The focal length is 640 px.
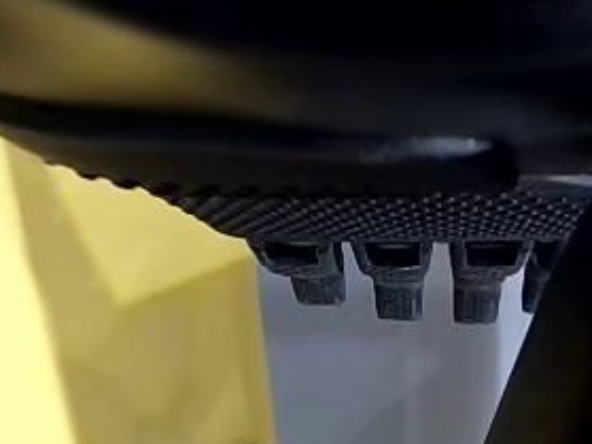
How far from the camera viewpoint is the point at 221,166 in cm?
6.8

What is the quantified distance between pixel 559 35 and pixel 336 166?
0.023 m

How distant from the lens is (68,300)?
1.222ft

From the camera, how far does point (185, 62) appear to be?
5.6cm

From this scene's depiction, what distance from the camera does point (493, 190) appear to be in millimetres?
67

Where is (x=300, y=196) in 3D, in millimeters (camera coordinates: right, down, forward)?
(1, -3, 91)

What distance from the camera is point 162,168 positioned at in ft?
0.235

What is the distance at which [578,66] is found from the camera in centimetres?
4.7

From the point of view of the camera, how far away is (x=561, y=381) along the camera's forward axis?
5.6 centimetres

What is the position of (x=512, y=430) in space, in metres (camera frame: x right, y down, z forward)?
(0.022, 0.022, 0.063)

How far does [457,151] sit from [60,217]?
34.2 centimetres

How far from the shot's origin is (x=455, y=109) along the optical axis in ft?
0.173

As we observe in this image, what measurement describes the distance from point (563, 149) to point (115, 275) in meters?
0.381

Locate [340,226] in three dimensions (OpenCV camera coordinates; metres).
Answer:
(0.007, 0.001, 0.101)

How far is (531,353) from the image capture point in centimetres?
6.3

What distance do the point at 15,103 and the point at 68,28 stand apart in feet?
0.044
